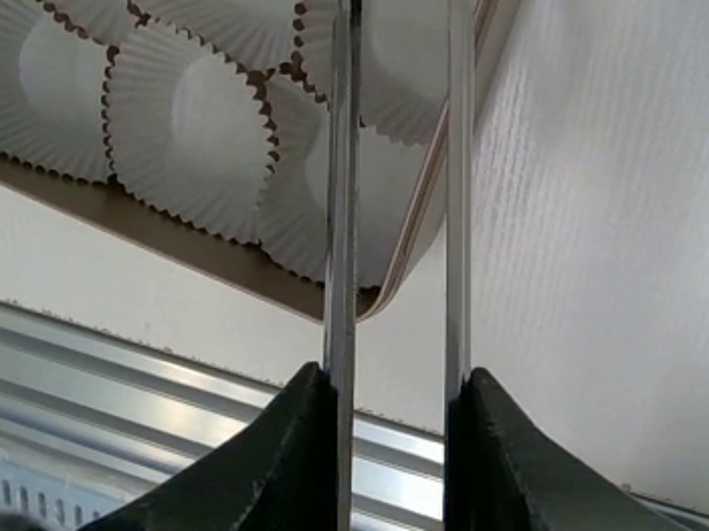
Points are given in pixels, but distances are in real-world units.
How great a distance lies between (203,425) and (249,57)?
18.1 cm

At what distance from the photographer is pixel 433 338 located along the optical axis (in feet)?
1.030

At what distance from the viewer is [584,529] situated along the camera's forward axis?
0.070m

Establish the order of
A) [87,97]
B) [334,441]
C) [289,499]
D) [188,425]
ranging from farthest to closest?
[188,425] > [87,97] > [334,441] > [289,499]

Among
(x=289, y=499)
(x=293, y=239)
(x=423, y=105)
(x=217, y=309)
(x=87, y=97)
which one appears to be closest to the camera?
(x=289, y=499)

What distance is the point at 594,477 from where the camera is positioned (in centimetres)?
8.8

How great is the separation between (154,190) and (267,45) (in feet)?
0.239

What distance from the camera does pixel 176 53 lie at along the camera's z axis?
0.276 m

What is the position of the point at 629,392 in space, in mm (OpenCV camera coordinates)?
(105, 48, 294)

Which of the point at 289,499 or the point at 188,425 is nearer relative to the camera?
the point at 289,499

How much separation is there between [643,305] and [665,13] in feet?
0.332

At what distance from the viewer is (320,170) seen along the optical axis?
27.0 cm

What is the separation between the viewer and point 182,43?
0.891ft

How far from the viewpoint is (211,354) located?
1.163 ft

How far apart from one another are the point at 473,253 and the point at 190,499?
0.734 ft

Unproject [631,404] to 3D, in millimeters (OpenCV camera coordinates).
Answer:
(106, 53, 295)

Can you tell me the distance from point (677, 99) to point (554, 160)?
4.5 cm

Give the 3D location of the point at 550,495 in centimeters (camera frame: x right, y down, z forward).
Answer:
(2.1, 2.4, 8.2)

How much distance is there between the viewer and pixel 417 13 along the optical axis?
10.16 inches

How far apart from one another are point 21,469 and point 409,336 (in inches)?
9.29

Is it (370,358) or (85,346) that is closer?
(370,358)

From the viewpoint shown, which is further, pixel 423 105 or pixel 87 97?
pixel 87 97

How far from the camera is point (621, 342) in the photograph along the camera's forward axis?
0.943ft
